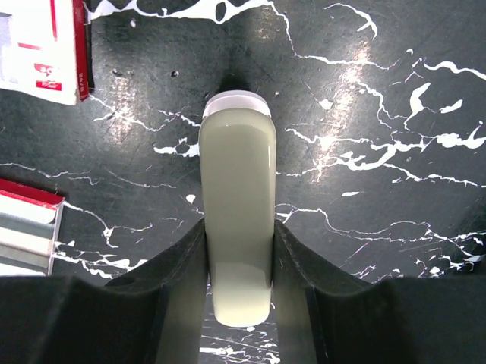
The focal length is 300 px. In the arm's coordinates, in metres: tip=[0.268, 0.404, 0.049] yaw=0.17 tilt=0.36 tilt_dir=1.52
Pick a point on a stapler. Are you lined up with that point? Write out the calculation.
Stapler: at (235, 227)
Spot straight below the gripper: (240, 224)
Error right in the image: about -0.003 m
Error up in the image: about 0.017 m
Image right, in the arm's axes = (cos(yaw), sin(yaw)) = (cos(0.17), sin(0.17)) = (0.986, 0.169)
Image up, in the arm's axes = (-sin(yaw), cos(yaw)) = (-0.169, 0.986)
Move = error right * image right + error up * image up = -0.003 * (0.986, 0.169) + 0.017 * (-0.169, 0.986) = (-0.006, 0.016) m
Goal = tip + move = (0.268, 0.404) + (-0.006, 0.016) = (0.262, 0.420) m
Distance to move = sqrt((-0.006)^2 + 0.016^2) = 0.017 m
Lined up (within 0.02 m)? 0.017 < 0.02, so yes
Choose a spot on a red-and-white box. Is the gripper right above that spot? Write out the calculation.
Red-and-white box: at (42, 46)
Spot straight below the gripper: (240, 224)
Error right in the image: about -0.078 m
Error up in the image: about 0.081 m
Image right, in the arm's axes = (cos(yaw), sin(yaw)) = (cos(0.17), sin(0.17)) = (0.986, 0.169)
Image up, in the arm's axes = (-sin(yaw), cos(yaw)) = (-0.169, 0.986)
Move = error right * image right + error up * image up = -0.078 * (0.986, 0.169) + 0.081 * (-0.169, 0.986) = (-0.091, 0.067) m
Goal = tip + move = (0.268, 0.404) + (-0.091, 0.067) = (0.177, 0.471) m
Distance to move = sqrt((-0.091)^2 + 0.067^2) = 0.113 m
Lined up (within 0.02 m)? 0.113 >= 0.02, so no
